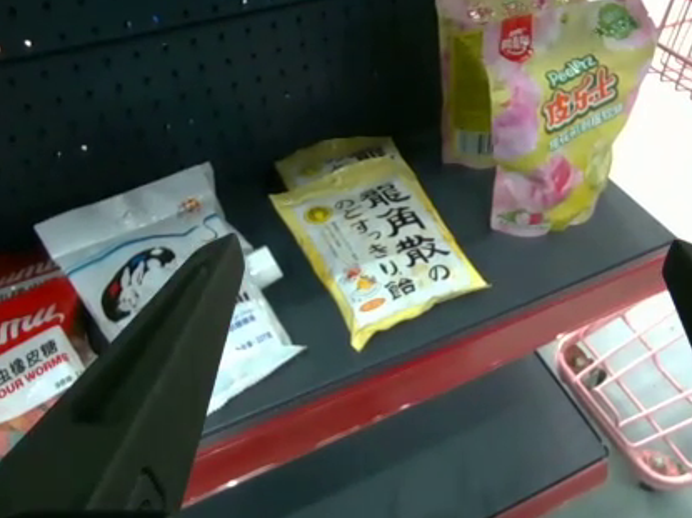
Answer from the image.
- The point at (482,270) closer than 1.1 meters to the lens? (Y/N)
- Y
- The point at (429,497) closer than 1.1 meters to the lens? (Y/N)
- Y
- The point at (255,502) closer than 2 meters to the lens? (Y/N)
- Y
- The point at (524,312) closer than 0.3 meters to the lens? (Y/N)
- N
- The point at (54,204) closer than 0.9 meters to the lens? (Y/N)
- Y
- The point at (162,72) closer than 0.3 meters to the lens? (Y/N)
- N
